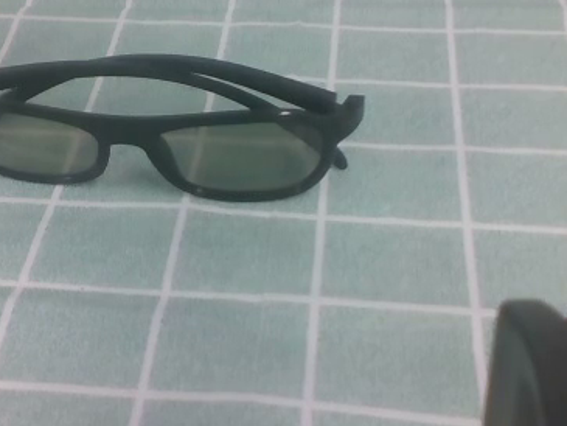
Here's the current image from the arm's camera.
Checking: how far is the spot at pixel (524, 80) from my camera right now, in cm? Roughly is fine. 38cm
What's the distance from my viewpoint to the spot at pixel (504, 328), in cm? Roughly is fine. 11cm
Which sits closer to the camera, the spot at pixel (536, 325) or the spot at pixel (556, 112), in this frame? the spot at pixel (536, 325)
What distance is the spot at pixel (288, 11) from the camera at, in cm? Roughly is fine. 41cm
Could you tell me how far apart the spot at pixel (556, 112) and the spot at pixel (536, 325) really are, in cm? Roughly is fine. 27cm
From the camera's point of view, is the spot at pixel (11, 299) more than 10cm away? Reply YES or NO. YES
